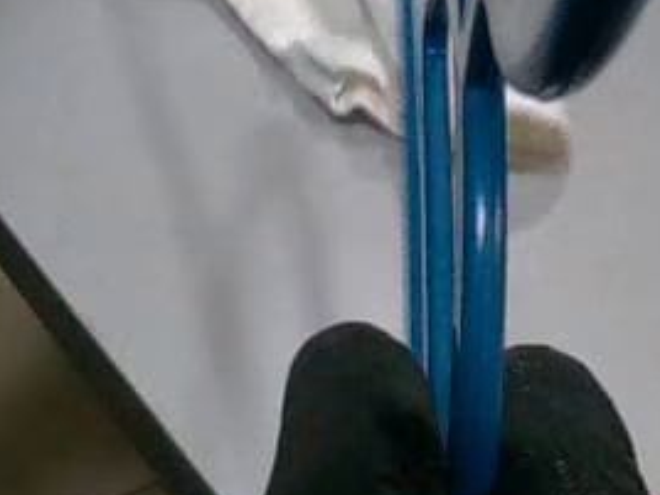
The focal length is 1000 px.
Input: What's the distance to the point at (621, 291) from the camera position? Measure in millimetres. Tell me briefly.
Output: The distance between the lens and the point at (621, 291) is 215 mm.
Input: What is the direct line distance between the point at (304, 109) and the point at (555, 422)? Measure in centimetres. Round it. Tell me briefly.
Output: distance from the point at (304, 109) to the point at (555, 422) is roughly 19 cm
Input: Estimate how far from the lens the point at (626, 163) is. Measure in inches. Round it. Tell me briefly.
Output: Relative to the camera, the point at (626, 163) sits at a depth of 10 in.
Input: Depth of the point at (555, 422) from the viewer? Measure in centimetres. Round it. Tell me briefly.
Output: Measured from the camera, the point at (555, 422) is 7 cm away.
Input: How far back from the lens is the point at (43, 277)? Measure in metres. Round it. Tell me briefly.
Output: The point at (43, 277) sits 0.20 m from the camera.
